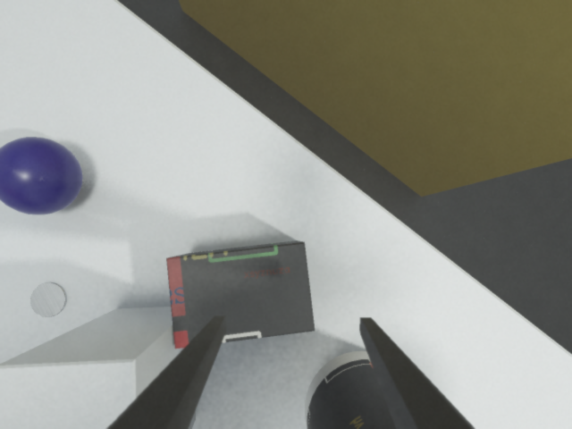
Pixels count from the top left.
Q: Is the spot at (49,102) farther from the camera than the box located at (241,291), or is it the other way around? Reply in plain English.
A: the spot at (49,102)
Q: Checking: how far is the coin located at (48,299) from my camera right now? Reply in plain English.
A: 21.7cm, roughly.
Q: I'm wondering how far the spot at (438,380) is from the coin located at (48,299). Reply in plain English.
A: 24.0cm or so.
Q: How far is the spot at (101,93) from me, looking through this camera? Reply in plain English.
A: Close to 22.7cm.
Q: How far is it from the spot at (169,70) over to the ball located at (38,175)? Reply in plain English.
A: approx 9.9cm
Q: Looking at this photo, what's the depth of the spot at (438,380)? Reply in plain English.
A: The camera is 22.6cm from the spot at (438,380).
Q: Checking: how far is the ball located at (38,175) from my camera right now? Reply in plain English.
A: 18.4cm from the camera.
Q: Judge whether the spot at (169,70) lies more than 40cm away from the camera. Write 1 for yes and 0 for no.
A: 0
